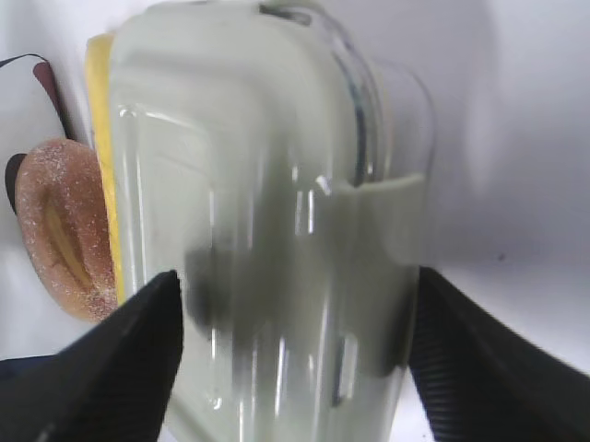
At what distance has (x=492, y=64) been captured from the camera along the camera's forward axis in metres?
0.11

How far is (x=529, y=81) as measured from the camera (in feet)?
0.34

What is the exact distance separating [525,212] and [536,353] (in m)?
0.04

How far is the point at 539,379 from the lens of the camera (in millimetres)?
70

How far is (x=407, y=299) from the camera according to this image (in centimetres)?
10.3

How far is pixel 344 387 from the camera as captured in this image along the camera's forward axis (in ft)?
0.32

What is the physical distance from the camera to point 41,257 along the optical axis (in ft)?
0.81

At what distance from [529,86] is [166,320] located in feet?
0.33

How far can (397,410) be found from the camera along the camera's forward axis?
0.516ft

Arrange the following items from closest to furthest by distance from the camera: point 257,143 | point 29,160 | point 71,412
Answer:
point 71,412, point 257,143, point 29,160

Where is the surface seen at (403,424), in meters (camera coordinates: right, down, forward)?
(0.036, 0.076, 0.157)

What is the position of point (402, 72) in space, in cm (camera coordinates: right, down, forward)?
(3.0, -3.8, 13.0)

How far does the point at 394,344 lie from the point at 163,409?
0.05 m

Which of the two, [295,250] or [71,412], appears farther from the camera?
[295,250]

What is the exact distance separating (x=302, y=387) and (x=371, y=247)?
0.118 feet

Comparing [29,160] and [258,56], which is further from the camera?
[29,160]

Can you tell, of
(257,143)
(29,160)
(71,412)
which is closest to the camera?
(71,412)

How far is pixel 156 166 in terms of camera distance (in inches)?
4.93

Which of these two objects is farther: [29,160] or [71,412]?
[29,160]

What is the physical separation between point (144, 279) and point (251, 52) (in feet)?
0.28

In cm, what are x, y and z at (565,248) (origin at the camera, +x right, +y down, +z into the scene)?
(6.3, 1.0, 10.7)

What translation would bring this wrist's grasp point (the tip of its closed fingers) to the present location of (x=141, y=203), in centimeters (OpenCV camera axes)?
(-4.6, -2.6, 1.5)

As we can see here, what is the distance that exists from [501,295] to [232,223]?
74 mm

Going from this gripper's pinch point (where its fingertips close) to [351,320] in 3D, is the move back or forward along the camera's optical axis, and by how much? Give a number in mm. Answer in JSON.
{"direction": "back", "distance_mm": 28}

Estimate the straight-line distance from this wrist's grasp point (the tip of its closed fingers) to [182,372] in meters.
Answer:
0.05

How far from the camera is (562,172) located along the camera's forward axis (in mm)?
104

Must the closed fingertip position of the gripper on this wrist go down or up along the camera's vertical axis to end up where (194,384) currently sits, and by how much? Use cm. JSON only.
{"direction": "down", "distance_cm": 2.8}
